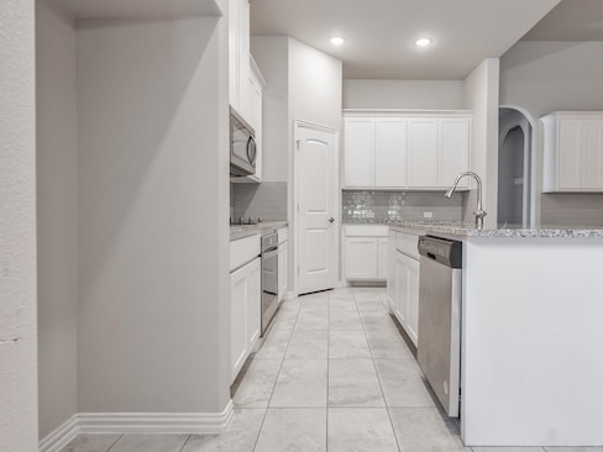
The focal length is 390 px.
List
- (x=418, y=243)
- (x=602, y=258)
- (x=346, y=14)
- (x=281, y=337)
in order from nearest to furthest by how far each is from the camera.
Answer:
1. (x=602, y=258)
2. (x=418, y=243)
3. (x=281, y=337)
4. (x=346, y=14)

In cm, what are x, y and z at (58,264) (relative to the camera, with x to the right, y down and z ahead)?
(-99, 16, 169)

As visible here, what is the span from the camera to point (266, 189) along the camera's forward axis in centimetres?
454

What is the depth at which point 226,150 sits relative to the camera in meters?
1.84

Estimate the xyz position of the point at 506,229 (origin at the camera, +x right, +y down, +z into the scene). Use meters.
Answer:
(0.86, 0.01, 1.55)

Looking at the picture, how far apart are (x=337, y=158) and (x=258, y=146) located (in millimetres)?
1250

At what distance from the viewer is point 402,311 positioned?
2957mm

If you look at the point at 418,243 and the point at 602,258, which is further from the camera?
the point at 418,243

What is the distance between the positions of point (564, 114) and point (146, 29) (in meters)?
5.30

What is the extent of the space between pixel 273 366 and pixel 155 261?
1151 millimetres

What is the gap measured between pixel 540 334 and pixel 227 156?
158cm

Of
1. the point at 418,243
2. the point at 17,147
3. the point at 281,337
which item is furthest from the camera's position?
the point at 281,337

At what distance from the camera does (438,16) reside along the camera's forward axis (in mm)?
3851

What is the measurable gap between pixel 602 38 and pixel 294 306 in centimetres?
558

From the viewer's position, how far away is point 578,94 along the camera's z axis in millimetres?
5229

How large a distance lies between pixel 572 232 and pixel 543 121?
4694 millimetres

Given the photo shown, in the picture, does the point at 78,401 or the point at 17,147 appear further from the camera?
the point at 78,401

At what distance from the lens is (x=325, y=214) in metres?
4.89

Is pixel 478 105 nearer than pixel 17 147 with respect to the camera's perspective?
No

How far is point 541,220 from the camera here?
212 inches

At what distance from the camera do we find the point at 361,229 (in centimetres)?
523

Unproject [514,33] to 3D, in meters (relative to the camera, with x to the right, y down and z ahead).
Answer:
(2.38, -2.14, 4.11)

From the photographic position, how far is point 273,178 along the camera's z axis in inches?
178
